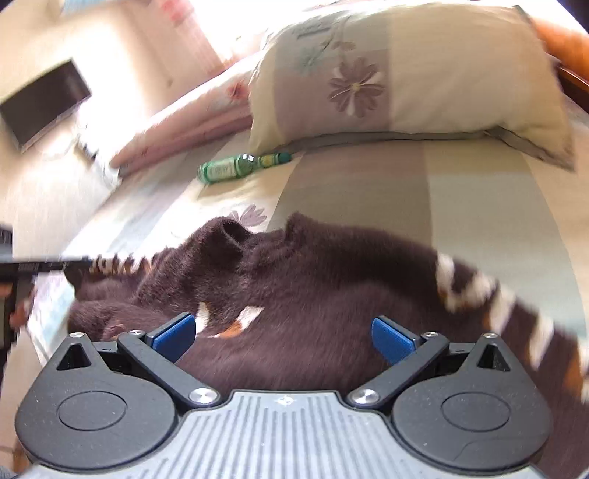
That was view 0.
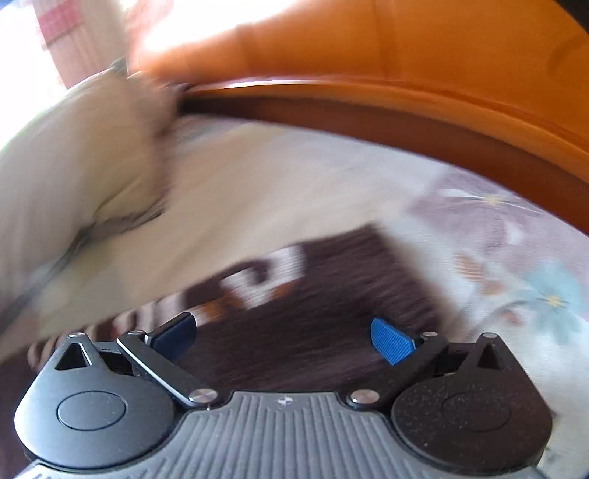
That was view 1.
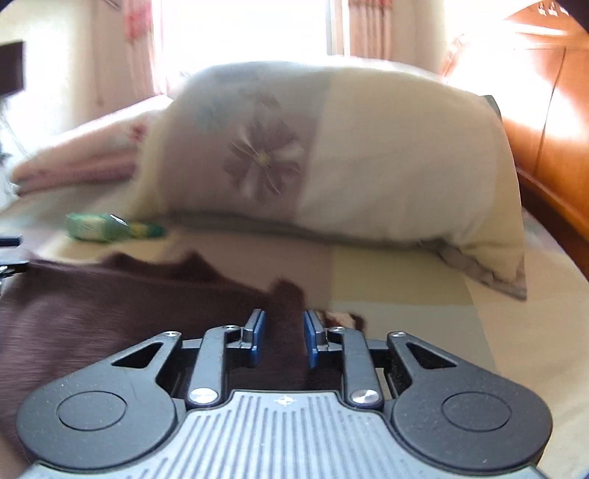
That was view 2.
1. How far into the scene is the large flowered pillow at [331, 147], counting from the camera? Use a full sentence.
Measured from the camera, the large flowered pillow at [331, 147] is 33 centimetres away.
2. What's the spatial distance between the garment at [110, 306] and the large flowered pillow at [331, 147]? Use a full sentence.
The direct distance between the garment at [110, 306] and the large flowered pillow at [331, 147] works out to 32 centimetres.
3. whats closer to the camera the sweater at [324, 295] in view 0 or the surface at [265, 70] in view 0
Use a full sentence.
The sweater at [324, 295] in view 0 and the surface at [265, 70] in view 0 differ in depth, and the closer of them is the sweater at [324, 295] in view 0.
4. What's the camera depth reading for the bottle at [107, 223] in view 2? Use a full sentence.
Looking through the camera, the bottle at [107, 223] in view 2 is about 42 centimetres away.
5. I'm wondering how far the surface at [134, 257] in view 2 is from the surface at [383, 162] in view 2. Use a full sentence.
The actual distance between the surface at [383, 162] in view 2 and the surface at [134, 257] in view 2 is close to 37 centimetres.
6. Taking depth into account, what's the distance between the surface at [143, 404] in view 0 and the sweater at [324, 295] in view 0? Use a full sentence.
Taking depth into account, the surface at [143, 404] in view 0 and the sweater at [324, 295] in view 0 are 25 centimetres apart.
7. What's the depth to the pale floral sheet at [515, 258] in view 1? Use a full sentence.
Along the camera's viewing axis, the pale floral sheet at [515, 258] in view 1 is 15 centimetres out.
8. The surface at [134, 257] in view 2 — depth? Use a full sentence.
From the lens, the surface at [134, 257] in view 2 is about 37 centimetres away.
